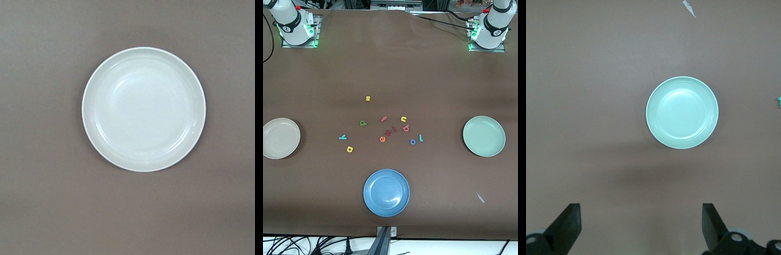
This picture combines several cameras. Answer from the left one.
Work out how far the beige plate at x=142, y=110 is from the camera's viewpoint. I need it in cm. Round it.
~55 cm.

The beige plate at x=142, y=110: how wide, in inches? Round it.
~8 in.

